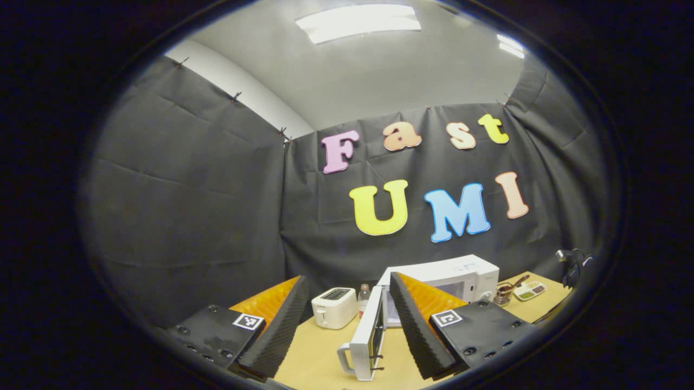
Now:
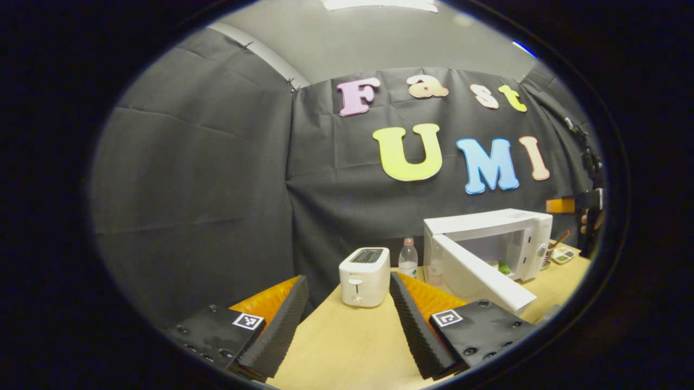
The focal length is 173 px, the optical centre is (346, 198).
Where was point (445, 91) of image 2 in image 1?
[419, 139]
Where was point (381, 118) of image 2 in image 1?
[358, 176]
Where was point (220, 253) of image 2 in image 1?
[229, 287]
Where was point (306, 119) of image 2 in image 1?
[295, 176]
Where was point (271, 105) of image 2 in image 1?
[265, 164]
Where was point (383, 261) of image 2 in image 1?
[345, 299]
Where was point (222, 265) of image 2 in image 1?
[230, 295]
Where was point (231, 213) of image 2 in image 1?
[236, 258]
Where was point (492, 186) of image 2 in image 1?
[459, 233]
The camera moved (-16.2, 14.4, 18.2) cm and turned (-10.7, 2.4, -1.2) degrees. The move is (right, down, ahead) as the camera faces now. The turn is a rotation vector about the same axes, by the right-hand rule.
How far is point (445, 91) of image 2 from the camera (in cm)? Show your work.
Match in image 1: (419, 139)
Lens distortion: too large to triangulate
Estimated depth ≈ 75.5 cm
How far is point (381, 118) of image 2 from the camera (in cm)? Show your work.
Match in image 1: (358, 176)
Lens distortion: too large to triangulate
Estimated depth ≈ 86.0 cm
